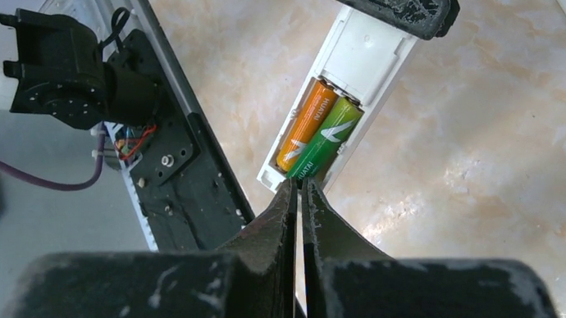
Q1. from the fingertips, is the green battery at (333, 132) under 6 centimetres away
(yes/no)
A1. yes

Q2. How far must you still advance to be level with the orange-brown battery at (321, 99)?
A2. 0.6 inches

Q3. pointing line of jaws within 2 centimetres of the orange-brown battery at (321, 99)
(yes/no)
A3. no

